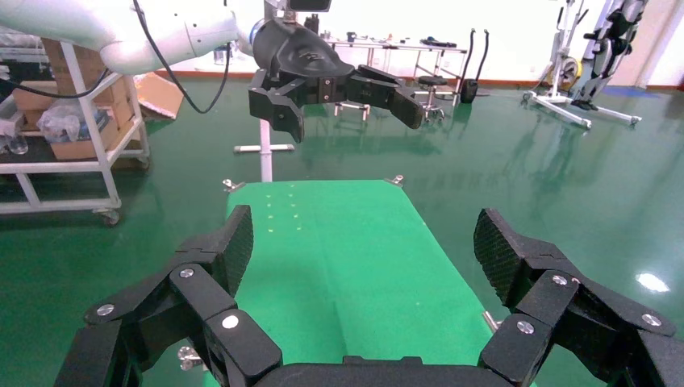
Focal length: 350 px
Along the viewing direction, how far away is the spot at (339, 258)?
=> About 1.06 metres from the camera.
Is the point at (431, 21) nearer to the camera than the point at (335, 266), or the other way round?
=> Pretty sure it's the point at (335, 266).
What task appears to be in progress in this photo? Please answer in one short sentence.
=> No specific task is evident, as the robot grippers are merely positioned around an empty green surface.
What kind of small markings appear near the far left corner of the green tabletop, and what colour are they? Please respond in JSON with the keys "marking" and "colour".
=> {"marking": "dots", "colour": "white"}
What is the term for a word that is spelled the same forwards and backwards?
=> A palindrome
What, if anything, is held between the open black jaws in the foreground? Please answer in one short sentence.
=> The jaws are not holding anything.
